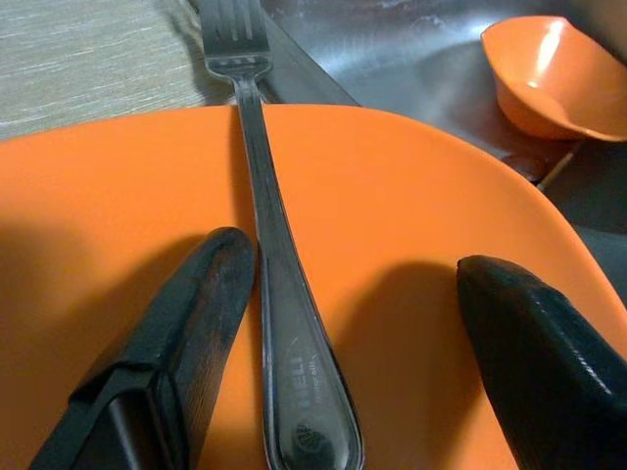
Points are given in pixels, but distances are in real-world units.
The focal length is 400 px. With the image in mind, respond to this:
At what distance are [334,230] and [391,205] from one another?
0.019 meters

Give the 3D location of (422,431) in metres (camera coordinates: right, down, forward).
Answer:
(0.023, 0.041, 0.086)

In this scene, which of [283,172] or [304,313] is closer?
[304,313]

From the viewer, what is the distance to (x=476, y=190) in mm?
119

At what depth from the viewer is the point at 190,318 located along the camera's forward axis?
0.067 meters

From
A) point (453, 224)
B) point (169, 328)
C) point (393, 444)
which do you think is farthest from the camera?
point (453, 224)

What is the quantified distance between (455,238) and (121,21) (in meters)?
0.178

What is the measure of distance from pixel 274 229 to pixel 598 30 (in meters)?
0.507

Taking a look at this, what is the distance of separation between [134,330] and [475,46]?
519mm

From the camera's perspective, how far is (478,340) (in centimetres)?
8.8

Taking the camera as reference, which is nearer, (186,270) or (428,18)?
(186,270)

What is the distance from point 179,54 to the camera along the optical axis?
0.567 ft

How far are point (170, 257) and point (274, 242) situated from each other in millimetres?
27

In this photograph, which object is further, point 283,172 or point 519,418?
point 283,172

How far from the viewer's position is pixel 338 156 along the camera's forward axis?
12.4 centimetres

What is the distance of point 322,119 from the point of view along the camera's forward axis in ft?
0.427

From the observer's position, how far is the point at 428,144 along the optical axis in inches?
4.99

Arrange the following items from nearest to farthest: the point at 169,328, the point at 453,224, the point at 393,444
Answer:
the point at 169,328 < the point at 393,444 < the point at 453,224

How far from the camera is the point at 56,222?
0.107 m

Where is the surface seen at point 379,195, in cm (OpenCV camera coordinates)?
(1.8, -1.3, 11.8)

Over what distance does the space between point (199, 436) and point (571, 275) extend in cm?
9.7

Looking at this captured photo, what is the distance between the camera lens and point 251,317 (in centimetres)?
9.7

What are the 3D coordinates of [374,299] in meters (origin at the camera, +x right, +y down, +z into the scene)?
(0.015, 0.015, 0.102)
